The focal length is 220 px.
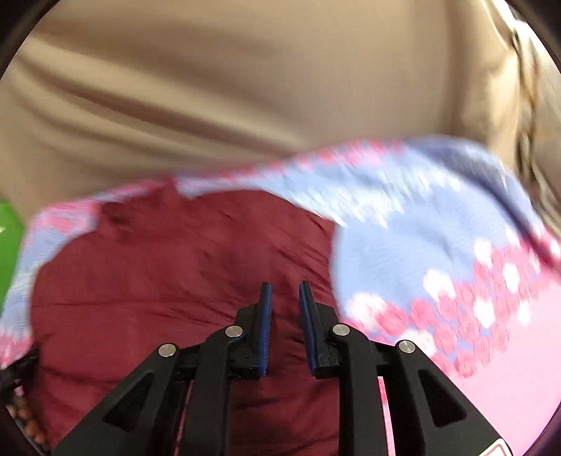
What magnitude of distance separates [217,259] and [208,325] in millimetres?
66

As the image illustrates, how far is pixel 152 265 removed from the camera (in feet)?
0.697

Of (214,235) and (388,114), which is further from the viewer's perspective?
(388,114)

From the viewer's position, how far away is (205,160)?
1.056 feet

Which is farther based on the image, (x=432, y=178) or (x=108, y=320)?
(x=432, y=178)

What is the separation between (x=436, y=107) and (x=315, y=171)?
293 mm

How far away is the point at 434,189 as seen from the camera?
0.258 metres

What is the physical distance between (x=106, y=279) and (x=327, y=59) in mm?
420

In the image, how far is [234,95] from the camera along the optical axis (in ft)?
0.808

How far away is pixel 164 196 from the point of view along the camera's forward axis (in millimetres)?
275

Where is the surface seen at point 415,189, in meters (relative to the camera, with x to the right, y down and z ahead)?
(0.195, -0.068, 0.271)

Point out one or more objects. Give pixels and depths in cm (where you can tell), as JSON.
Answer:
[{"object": "sheet", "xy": [438, 263], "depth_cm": 20.9}, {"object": "bead bracelet", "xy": [27, 421]}, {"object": "beige curtain", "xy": [245, 87], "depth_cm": 24.1}, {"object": "jacket", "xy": [168, 280], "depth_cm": 20.0}]

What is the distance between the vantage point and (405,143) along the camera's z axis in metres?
0.345

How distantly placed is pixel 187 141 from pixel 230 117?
0.248 ft

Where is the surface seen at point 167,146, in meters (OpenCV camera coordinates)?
(-0.180, -0.138, 0.282)

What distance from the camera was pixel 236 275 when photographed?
0.194 metres

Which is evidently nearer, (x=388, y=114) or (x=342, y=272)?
(x=342, y=272)

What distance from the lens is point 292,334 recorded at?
0.158 metres
